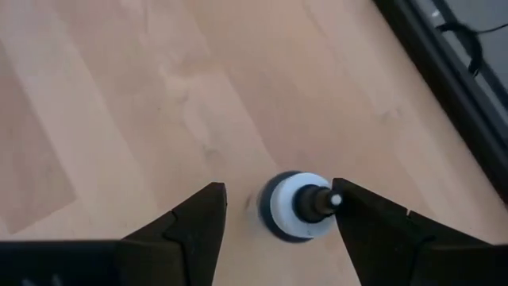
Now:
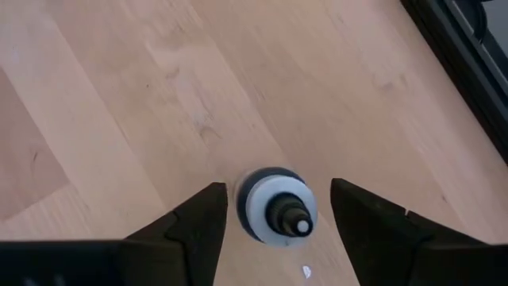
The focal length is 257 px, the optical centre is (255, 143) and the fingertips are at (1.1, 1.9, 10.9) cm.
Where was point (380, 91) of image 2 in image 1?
[377, 119]
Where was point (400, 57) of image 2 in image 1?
[397, 89]
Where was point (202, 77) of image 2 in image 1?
[210, 103]
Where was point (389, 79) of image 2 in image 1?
[386, 110]
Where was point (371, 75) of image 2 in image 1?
[368, 105]
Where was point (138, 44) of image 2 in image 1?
[152, 70]
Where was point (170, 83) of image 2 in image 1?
[179, 107]
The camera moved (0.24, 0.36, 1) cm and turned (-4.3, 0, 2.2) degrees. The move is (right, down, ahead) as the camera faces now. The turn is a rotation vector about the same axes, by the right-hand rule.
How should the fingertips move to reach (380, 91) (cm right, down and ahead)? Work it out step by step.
Match in image 1: (377, 119)
Lens distortion: small
Corrected for the turn = (377, 119) rotated by (4.3, 0, -2.2) degrees = (377, 95)
Parallax in y = 95 - 91 = 4 px, too small to triangulate
Depth ~ 22.6 cm
Right of the camera = (x - centre x) * depth / focal length = (380 - 255) * 22.6 / 257 = 11.0 cm
Down from the camera = (y - centre y) * depth / focal length = (91 - 143) * 22.6 / 257 = -4.6 cm
Offset = (right, down, depth) - fingertips = (11.0, -4.6, 22.6) - (1.1, 1.9, 10.9) = (9.9, -6.5, 11.7) cm
Between the fingers? no
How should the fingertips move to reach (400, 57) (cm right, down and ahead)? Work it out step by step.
Match in image 1: (397, 89)
Lens distortion: small
Corrected for the turn = (397, 89) rotated by (4.3, 0, -2.2) degrees = (397, 63)
Parallax in y = 63 - 57 = 6 px, too small to triangulate
Depth ~ 23.3 cm
Right of the camera ~ 13.3 cm
Down from the camera ~ -7.9 cm
Offset = (right, down, depth) - fingertips = (13.3, -7.9, 23.3) - (1.1, 1.9, 10.9) = (12.2, -9.8, 12.4) cm
Between the fingers? no
